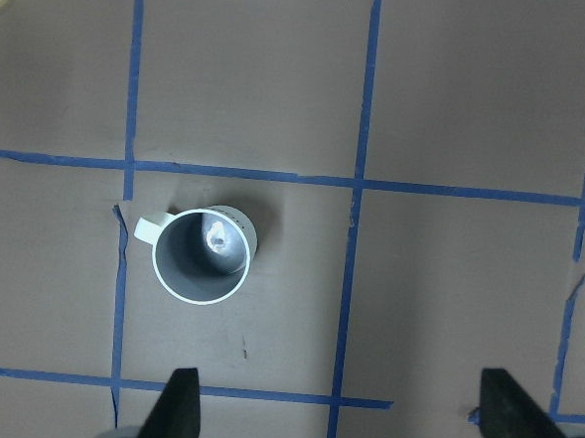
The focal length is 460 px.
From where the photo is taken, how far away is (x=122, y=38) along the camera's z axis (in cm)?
47.2

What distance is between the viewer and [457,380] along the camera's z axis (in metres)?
0.50

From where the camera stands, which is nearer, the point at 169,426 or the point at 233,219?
the point at 169,426

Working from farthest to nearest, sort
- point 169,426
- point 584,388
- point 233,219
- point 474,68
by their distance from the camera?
1. point 584,388
2. point 474,68
3. point 233,219
4. point 169,426

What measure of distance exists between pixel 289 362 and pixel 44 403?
273 millimetres

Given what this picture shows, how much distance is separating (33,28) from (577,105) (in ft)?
1.86

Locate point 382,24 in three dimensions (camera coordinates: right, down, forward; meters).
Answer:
(0.092, -0.198, 0.466)

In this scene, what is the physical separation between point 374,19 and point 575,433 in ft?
1.63

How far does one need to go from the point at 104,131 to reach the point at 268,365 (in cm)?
30.2

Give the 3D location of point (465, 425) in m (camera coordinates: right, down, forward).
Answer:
(0.190, 0.227, 0.505)

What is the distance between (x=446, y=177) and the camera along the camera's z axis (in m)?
0.48

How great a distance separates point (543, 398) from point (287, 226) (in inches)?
13.33

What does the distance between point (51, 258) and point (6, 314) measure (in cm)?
8.0

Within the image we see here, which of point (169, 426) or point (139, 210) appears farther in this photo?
point (139, 210)

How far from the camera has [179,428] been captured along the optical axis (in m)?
0.12

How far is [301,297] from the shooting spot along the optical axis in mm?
495

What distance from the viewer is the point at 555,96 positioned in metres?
0.47

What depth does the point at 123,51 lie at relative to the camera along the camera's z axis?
1.552 ft

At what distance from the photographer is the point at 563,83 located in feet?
1.53

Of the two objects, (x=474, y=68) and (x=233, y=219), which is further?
(x=474, y=68)

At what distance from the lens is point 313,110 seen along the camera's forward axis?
47.5cm

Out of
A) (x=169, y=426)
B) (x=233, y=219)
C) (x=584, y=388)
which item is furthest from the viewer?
(x=584, y=388)

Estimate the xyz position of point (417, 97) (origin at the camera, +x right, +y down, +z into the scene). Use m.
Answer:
(0.129, -0.125, 0.472)
